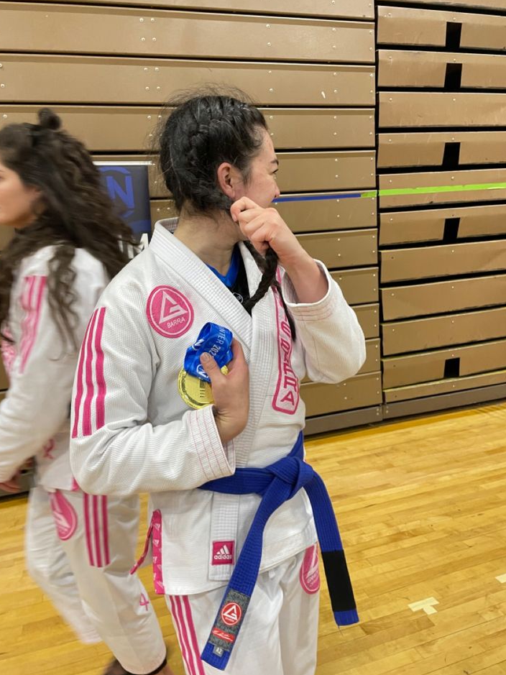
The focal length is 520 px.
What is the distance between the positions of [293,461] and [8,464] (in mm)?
690

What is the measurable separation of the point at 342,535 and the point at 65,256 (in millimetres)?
1780

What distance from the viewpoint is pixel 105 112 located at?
2.86 meters

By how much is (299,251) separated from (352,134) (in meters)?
2.81

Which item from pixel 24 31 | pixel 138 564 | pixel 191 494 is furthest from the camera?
pixel 24 31

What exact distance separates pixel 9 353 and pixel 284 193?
2.37 m

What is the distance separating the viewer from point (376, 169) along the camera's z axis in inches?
136

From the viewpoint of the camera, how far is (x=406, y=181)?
139 inches

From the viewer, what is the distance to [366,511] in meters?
2.53

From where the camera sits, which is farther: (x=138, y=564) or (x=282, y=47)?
(x=282, y=47)

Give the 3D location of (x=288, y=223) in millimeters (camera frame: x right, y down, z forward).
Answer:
(225, -716, 3272)

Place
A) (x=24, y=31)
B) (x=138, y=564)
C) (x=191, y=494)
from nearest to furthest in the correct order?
(x=191, y=494) → (x=138, y=564) → (x=24, y=31)

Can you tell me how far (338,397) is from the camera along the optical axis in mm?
3546

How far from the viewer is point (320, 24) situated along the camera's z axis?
317 centimetres

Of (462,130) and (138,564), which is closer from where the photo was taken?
(138,564)

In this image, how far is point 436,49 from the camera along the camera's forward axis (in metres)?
3.50

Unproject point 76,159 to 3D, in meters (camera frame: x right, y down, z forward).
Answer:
(-0.46, -0.47, 1.36)

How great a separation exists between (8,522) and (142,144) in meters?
2.16

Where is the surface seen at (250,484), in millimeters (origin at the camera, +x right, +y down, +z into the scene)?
(-4, 261, 918)

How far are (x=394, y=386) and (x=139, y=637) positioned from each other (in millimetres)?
2714

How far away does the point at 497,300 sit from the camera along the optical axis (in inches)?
154

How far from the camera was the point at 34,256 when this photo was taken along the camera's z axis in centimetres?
121

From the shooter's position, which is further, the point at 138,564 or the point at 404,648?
the point at 404,648
